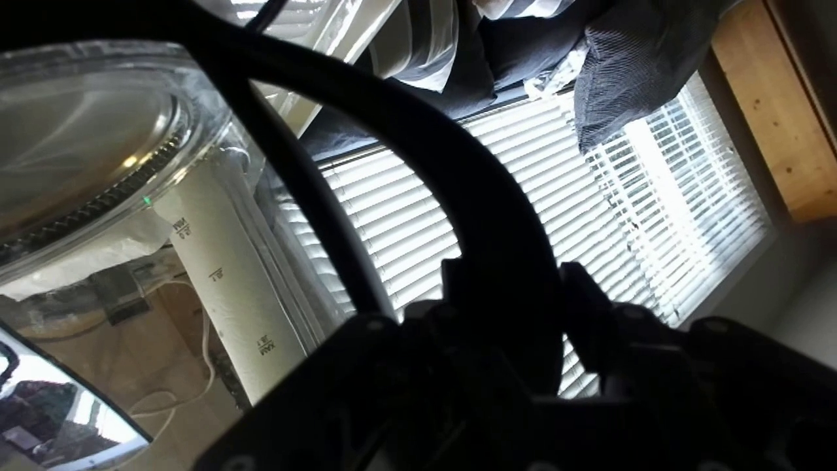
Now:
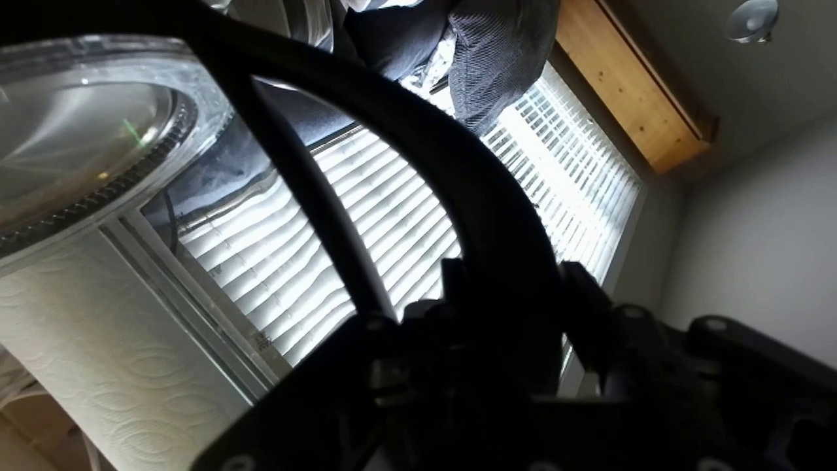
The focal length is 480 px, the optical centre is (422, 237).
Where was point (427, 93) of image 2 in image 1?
[550, 95]
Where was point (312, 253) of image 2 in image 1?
[405, 221]
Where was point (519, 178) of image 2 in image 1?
[630, 192]
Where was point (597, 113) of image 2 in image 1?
[742, 143]
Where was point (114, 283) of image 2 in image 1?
[240, 238]
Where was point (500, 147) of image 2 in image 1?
[618, 158]
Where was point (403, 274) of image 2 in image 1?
hidden
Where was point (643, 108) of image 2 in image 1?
[796, 148]
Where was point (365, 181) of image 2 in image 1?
hidden
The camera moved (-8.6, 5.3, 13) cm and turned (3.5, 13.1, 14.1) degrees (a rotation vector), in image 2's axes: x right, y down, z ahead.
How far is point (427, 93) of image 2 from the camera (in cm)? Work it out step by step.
Same point in image 1: (550, 95)
Lens distortion: small
With the camera's turn undone = (550, 95) rotated by (-3.5, -13.1, -14.1) degrees = (404, 117)
Disparity in y = 117 - 93 = 24 px
Pixels from centre = 117 - 237 = -120 px
Depth = (focal length · move down - pixels from centre · move ahead) / disparity = (480 · 5.3 - (-120) · 13) / 24 = (2544 - (-1560)) / 24 = 4104 / 24 = 171.0 cm
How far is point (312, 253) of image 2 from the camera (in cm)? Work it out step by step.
Same point in image 1: (405, 221)
Lens distortion: small
With the camera's turn undone = (405, 221) rotated by (-3.5, -13.1, -14.1) degrees = (293, 269)
Disparity in x = 293 - 312 = -19 px
Pixels from centre = 293 - 422 = -129 px
Depth = (focal length · move right - pixels from centre · move ahead) / disparity = (480 · (-8.6) - (-129) · 13) / (-19) = (-4128 - (-1677)) / (-19) = -2451 / (-19) = 129.0 cm
